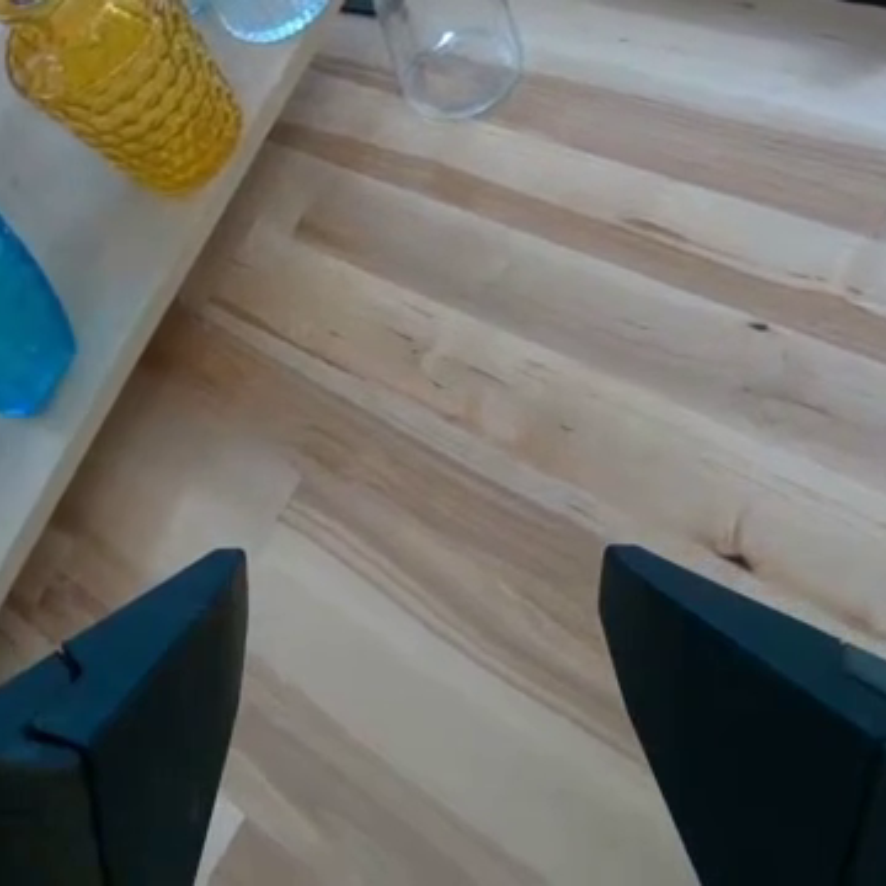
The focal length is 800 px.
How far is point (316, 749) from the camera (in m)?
0.32
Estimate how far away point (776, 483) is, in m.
0.29
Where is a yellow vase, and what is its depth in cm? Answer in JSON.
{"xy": [111, 65], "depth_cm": 29.1}
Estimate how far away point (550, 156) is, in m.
0.35
